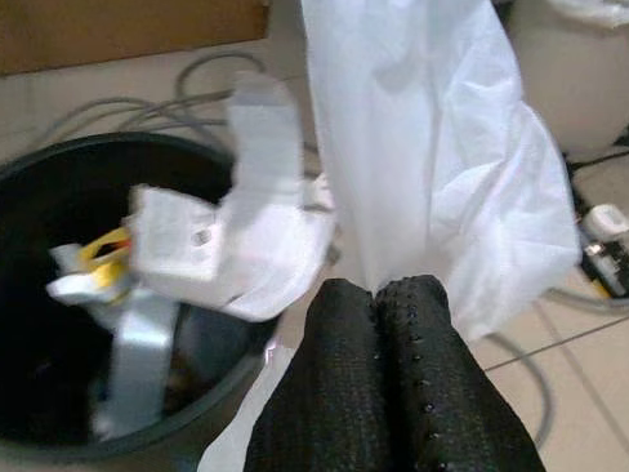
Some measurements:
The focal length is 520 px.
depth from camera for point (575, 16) 56 cm.
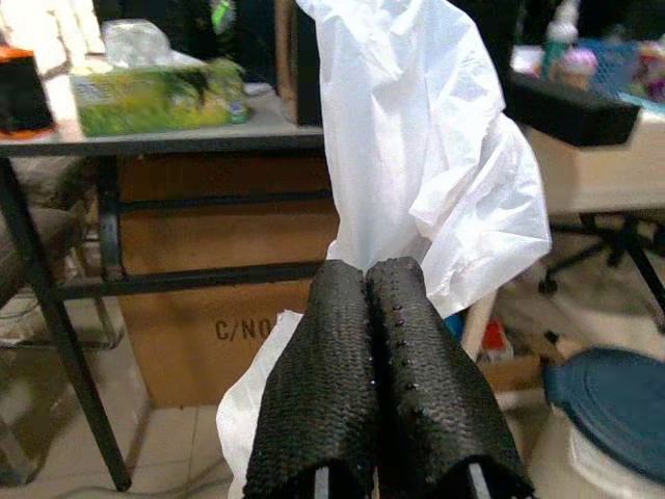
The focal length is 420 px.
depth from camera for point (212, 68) 48 cm.
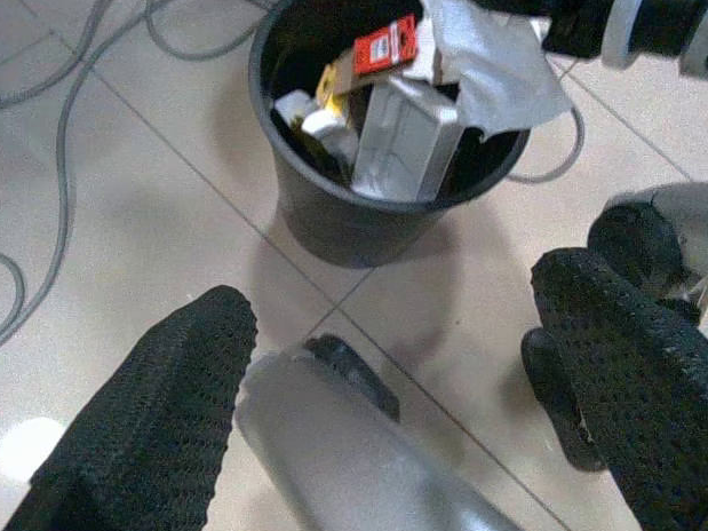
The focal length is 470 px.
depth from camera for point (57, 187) 58 cm.
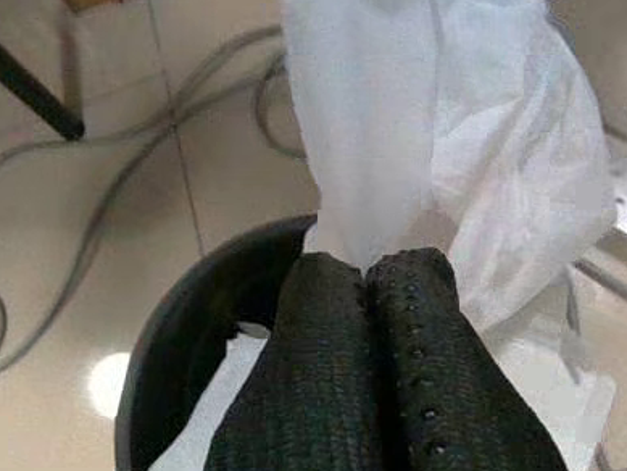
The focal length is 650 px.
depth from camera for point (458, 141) 12 cm.
